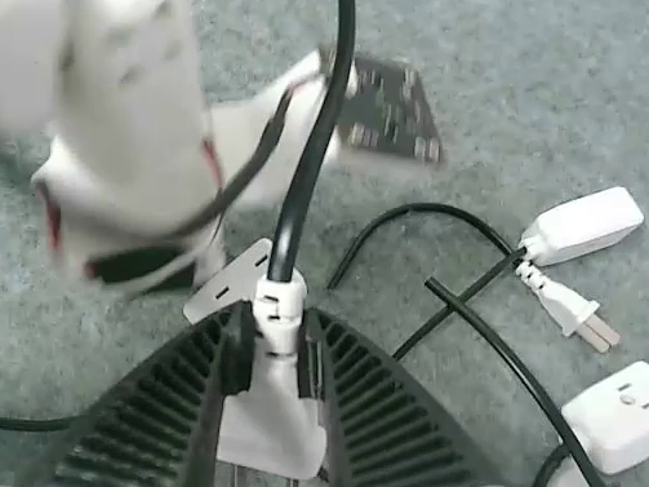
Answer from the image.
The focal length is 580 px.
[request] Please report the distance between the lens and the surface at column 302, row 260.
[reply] Its depth is about 28.5cm.
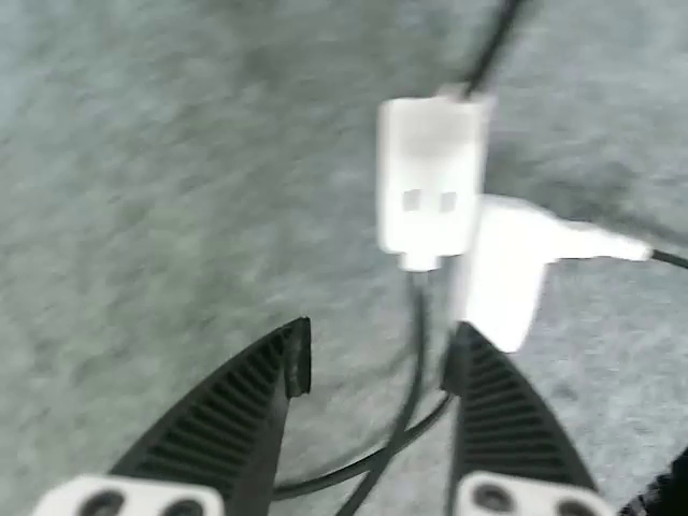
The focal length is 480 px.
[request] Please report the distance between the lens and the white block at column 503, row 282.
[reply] Its depth is about 17.6cm.
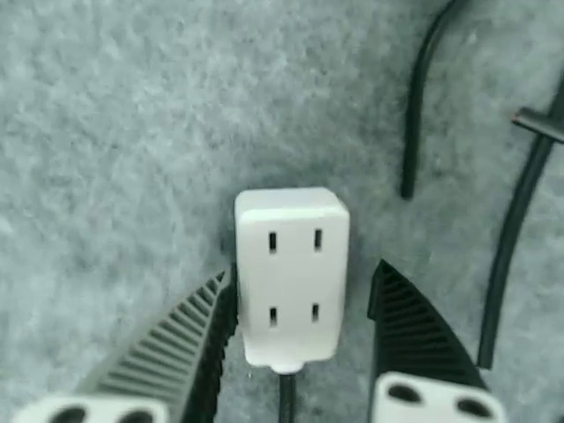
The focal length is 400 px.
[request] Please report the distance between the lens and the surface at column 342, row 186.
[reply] Its depth is about 12.5cm.
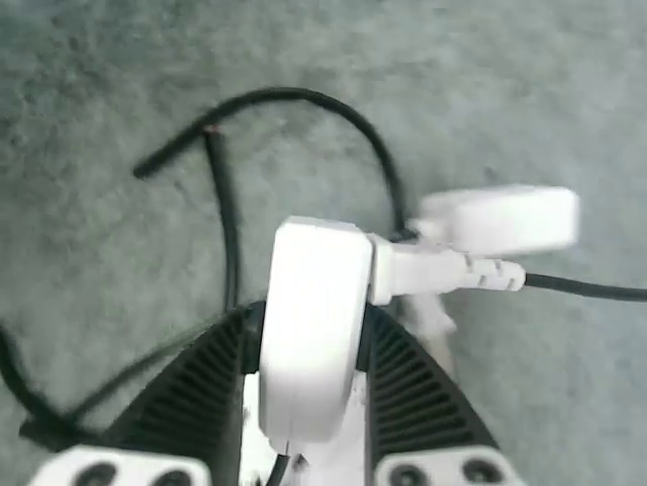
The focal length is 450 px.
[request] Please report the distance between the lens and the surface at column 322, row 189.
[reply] Its depth is about 16.7cm.
